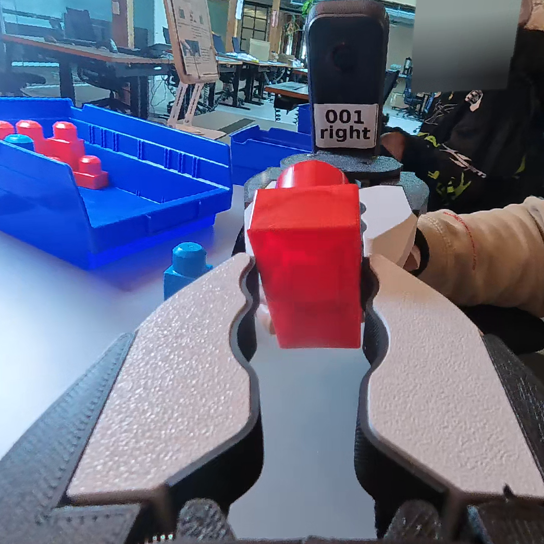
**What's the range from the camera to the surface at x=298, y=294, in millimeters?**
About 135 mm.

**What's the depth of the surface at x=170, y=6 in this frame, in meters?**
About 1.029 m.

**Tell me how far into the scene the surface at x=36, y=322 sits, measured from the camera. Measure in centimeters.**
About 33.5 cm.

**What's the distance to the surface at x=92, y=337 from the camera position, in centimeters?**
About 32.7 cm.

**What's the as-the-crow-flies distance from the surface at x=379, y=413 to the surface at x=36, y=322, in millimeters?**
About 327 mm.

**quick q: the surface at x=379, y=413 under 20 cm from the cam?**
Yes.

